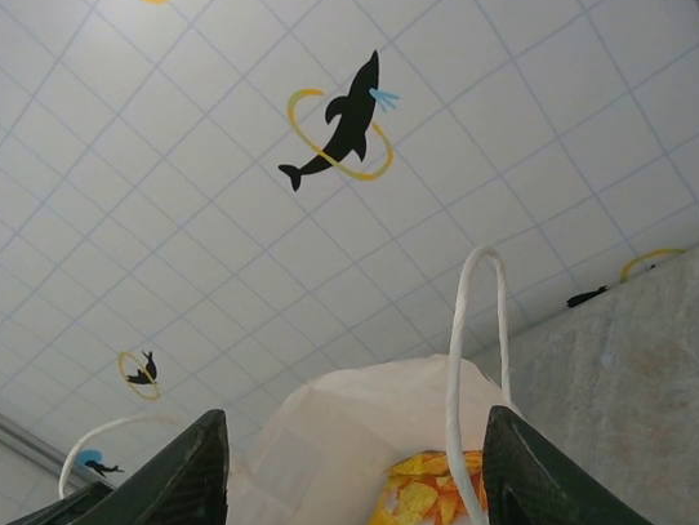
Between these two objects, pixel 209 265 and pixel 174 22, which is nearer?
pixel 174 22

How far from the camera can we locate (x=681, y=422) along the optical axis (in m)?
0.426

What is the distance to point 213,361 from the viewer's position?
777mm

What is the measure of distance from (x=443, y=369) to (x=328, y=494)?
0.135 metres

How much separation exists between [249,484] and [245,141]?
375mm

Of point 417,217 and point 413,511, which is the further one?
point 417,217

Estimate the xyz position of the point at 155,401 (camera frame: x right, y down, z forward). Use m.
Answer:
(-0.327, 0.235, 0.851)

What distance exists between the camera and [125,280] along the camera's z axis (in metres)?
0.708

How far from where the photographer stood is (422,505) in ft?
1.040

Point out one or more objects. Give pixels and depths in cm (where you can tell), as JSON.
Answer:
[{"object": "snack", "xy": [424, 514], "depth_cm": 31.3}, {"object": "handle", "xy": [457, 391]}]

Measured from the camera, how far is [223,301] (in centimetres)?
70.6

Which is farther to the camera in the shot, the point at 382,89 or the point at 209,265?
the point at 209,265

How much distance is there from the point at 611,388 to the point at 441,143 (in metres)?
0.298

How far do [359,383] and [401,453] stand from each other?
8.9 cm

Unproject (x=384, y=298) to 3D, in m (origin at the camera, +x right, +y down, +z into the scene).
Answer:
(0.046, 0.047, 0.666)

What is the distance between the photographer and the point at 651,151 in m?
0.512

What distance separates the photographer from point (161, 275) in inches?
27.35

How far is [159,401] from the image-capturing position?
0.850 metres
